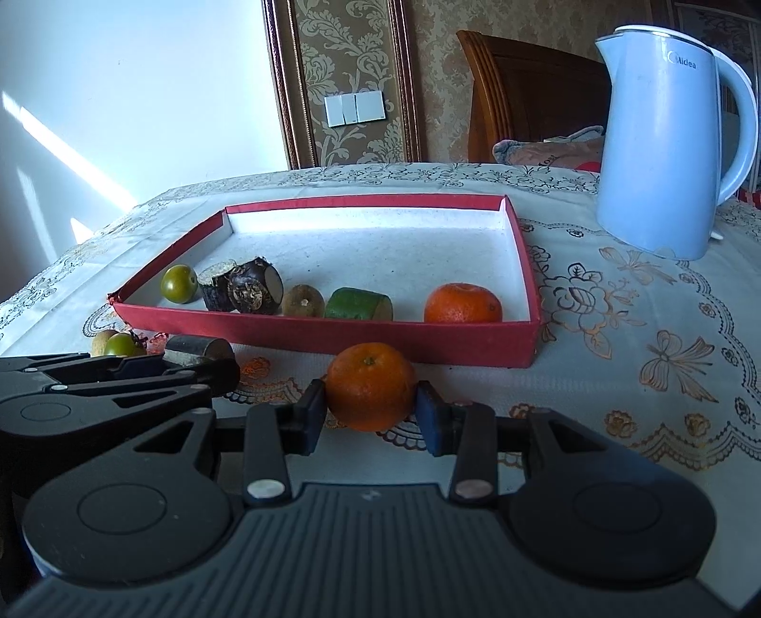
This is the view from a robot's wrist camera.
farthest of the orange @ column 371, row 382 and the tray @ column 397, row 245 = tray
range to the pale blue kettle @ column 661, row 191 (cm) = 24.0
